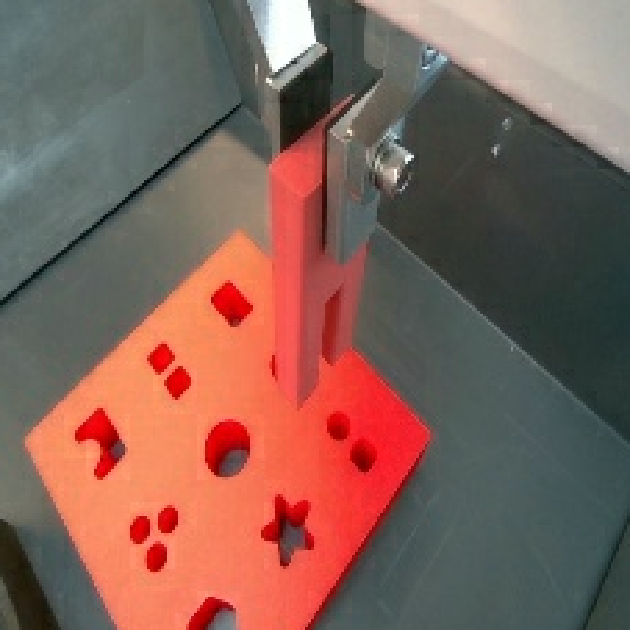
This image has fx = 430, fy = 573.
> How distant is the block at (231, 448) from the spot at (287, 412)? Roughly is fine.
About 6 centimetres
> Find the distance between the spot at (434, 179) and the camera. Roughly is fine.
About 42 centimetres
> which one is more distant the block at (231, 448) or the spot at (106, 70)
The spot at (106, 70)
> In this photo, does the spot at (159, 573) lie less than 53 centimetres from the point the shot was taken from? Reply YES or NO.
YES
